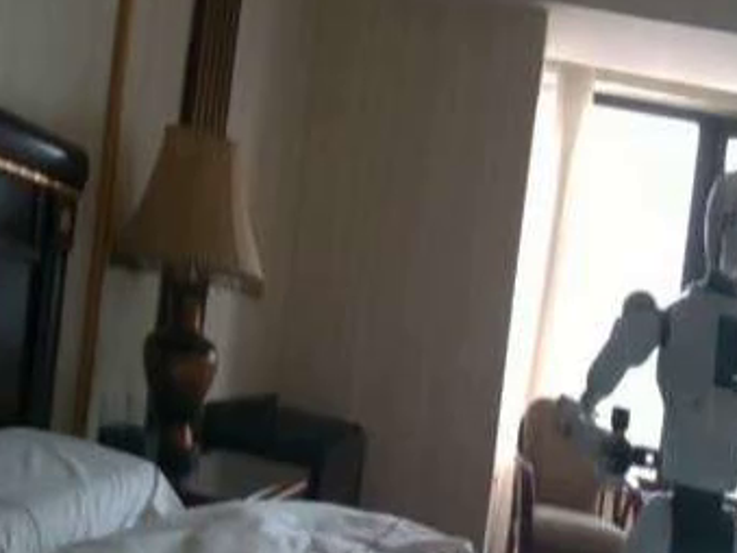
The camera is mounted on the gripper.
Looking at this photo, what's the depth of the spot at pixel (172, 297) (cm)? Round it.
approximately 219 cm

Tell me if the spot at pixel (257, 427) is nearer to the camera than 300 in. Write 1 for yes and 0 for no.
1

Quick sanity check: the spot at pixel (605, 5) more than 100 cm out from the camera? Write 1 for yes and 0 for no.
1

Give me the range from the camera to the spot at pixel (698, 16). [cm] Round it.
approximately 326 cm

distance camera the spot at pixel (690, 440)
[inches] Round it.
approximately 67 in

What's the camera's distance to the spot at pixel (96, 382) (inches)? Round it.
approximately 85 in

